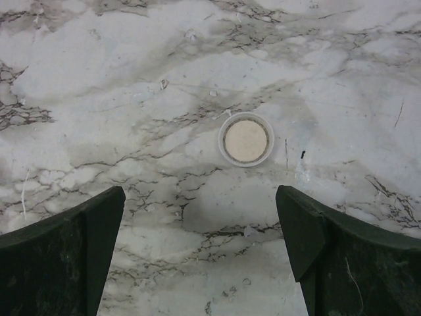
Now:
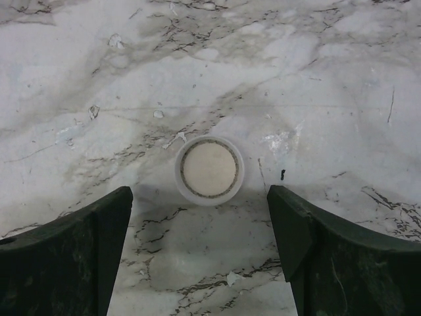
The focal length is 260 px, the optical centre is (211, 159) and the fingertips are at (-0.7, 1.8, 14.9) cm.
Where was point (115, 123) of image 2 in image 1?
[178, 95]
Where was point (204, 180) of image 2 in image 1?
[239, 148]
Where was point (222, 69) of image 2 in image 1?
[268, 66]
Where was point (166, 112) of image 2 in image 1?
[219, 93]
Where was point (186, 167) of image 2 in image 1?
[227, 136]
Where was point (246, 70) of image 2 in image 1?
[287, 70]
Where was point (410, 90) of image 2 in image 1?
[416, 104]
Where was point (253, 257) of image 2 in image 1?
[268, 217]
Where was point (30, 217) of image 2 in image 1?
[99, 156]
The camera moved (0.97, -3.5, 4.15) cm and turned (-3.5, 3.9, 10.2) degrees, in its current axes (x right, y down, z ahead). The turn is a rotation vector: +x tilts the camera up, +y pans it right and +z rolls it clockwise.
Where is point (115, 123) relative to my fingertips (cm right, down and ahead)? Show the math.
Match in image 1: (178, 95)
Lens distortion: small
Without the rotation = (178, 95) rotated by (3.5, -3.9, -10.2) degrees = (147, 86)
Disparity in y = 86 - 123 = -37 px
Pixels from centre = 86 - 159 = -73 px
Depth = (focal length * move down - pixels from centre * move ahead) / disparity = (260 * (-3.5) - (-73) * 4.15) / (-37) = (-910 - (-302.95)) / (-37) = -607.05 / (-37) = 16.4 cm
Right of the camera = (x - centre x) * depth / focal length = (115 - 211) * 16.4 / 260 = -6.1 cm
Down from the camera = (y - centre y) * depth / focal length = (123 - 159) * 16.4 / 260 = -2.3 cm
From the fingertips = (right, down, depth) - fingertips = (-6.1, -2.3, 16.4) - (-0.7, 1.8, 14.9) = (-5.4, -4.1, 1.5) cm
Between the fingers? no
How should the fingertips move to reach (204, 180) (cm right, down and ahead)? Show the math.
Match in image 1: (239, 148)
Lens distortion: small
Without the rotation = (239, 148) rotated by (3.5, -3.9, -10.2) degrees = (218, 129)
Disparity in y = 129 - 180 = -51 px
Pixels from centre = 129 - 159 = -30 px
Depth = (focal length * move down - pixels from centre * move ahead) / disparity = (260 * (-3.5) - (-30) * 4.15) / (-51) = (-910 - (-124.5)) / (-51) = -785.5 / (-51) = 15.4 cm
Right of the camera = (x - centre x) * depth / focal length = (204 - 211) * 15.4 / 260 = -0.4 cm
Down from the camera = (y - centre y) * depth / focal length = (180 - 159) * 15.4 / 260 = 1.2 cm
From the fingertips = (right, down, depth) - fingertips = (-0.4, 1.2, 15.4) - (-0.7, 1.8, 14.9) = (0.3, -0.6, 0.5) cm
Between the fingers? maybe
